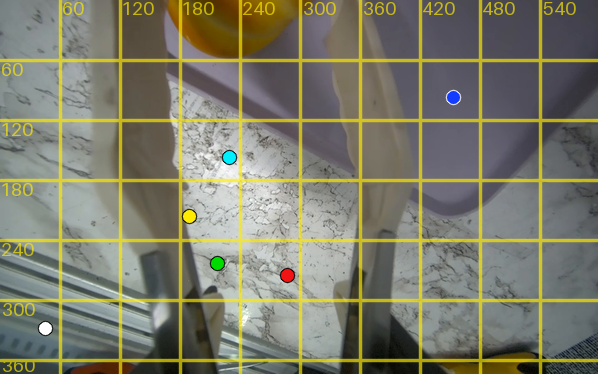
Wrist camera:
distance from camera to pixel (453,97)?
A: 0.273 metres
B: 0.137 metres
B
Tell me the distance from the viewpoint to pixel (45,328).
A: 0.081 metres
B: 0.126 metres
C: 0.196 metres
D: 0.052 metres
C
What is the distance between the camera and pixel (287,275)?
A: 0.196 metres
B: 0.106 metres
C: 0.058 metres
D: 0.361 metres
A
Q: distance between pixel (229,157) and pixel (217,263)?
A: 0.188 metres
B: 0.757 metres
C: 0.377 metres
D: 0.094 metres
D
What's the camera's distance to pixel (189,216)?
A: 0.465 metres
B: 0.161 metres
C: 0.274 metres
B
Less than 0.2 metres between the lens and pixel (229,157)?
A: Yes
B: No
A
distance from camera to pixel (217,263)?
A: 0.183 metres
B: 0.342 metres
A
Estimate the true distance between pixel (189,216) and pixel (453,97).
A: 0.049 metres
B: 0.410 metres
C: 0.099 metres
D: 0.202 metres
D
